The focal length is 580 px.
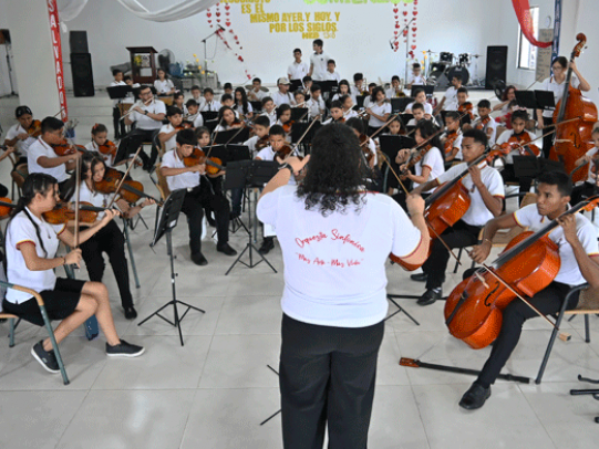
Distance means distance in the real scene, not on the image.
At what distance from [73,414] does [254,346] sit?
0.96 m

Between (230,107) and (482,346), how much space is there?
458cm

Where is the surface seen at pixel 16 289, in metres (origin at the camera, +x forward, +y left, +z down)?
(2.77, 1.32, 0.30)

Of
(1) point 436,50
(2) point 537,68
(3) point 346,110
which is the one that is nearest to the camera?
(3) point 346,110

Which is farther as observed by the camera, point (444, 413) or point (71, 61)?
point (71, 61)

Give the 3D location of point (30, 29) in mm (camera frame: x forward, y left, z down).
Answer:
(8138, 3698, -2691)

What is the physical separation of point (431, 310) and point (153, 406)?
175 centimetres

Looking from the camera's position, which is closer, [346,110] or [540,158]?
[540,158]

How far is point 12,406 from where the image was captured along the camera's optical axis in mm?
2769

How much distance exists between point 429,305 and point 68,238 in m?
2.15

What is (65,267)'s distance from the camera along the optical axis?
337 centimetres

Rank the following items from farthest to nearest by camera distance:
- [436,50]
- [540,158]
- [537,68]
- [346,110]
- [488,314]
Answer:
[436,50], [537,68], [346,110], [540,158], [488,314]

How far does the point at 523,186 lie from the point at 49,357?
12.6 feet

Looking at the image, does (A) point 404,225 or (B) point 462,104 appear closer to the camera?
(A) point 404,225

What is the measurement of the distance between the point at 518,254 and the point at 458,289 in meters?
0.35

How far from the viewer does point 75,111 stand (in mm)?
11780

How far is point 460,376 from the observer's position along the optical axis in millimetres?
2870

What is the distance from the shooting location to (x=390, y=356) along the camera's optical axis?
3.07m

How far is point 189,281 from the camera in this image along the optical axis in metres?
4.14

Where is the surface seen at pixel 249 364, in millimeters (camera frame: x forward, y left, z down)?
(3046, 258, 730)

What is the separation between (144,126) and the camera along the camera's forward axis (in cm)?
729

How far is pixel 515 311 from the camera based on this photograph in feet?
8.55

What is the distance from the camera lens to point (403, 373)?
292cm
